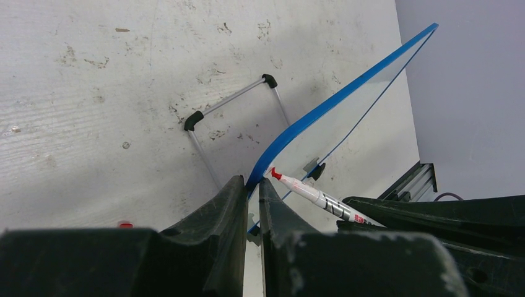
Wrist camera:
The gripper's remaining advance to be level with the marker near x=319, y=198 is 0.7 cm.
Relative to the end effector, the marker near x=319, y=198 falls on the right.
